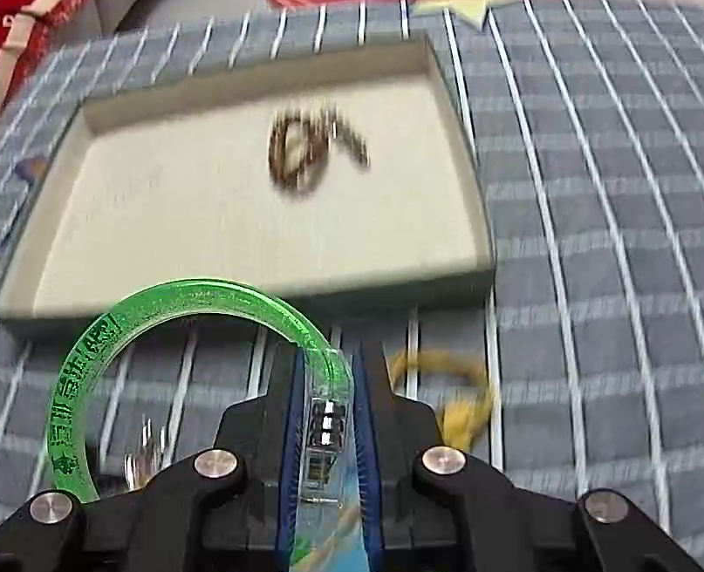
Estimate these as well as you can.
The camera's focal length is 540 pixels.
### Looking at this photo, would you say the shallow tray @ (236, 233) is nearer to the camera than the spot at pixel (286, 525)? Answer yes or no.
No

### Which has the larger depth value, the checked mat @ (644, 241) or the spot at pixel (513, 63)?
The spot at pixel (513, 63)

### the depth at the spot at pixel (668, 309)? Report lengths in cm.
25.2 centimetres

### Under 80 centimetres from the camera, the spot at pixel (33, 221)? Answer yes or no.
Yes

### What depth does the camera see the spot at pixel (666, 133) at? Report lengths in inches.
12.6 inches

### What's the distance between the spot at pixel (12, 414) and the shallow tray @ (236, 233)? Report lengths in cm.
18.1 centimetres

